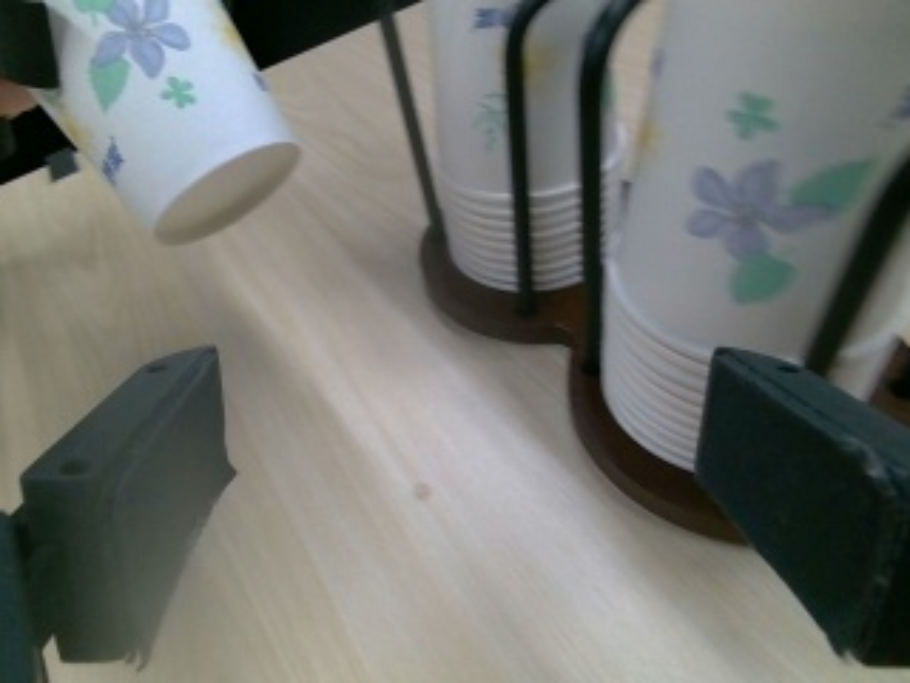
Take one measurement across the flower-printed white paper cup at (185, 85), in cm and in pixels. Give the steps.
Actual span ≈ 5.5 cm
Edges: (79, 147), (246, 51)
Span in the image = √((246 - 79)² + (147 - 51)²) = 193 px
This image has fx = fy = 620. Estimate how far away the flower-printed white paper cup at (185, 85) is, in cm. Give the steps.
Distance = focal length · actual span / span in the image = 620 · 5.5 / 193 = 17.7 cm
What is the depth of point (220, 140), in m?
0.167
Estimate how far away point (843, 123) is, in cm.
10.6
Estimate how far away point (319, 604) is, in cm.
19.1
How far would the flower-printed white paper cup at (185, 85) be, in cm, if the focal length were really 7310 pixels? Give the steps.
Distance = focal length · actual span / span in the image = 7310 · 5.5 / 193 = 208.3 cm
